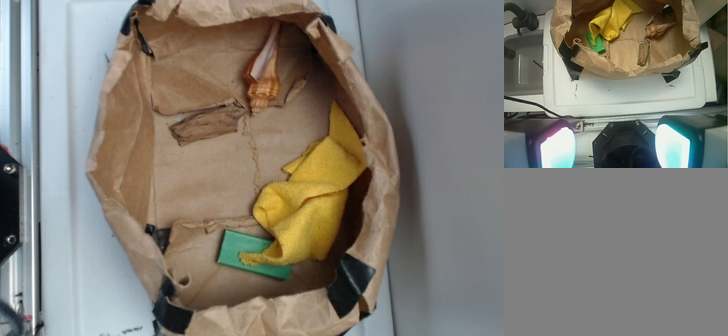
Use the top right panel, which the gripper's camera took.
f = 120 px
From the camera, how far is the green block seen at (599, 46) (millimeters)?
268 millimeters
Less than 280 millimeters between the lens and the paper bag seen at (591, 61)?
yes
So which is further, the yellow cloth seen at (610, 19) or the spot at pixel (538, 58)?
the spot at pixel (538, 58)
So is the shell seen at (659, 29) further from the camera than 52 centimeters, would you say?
no
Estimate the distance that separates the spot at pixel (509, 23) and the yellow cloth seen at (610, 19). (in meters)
0.323 meters
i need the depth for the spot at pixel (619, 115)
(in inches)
10.9 inches
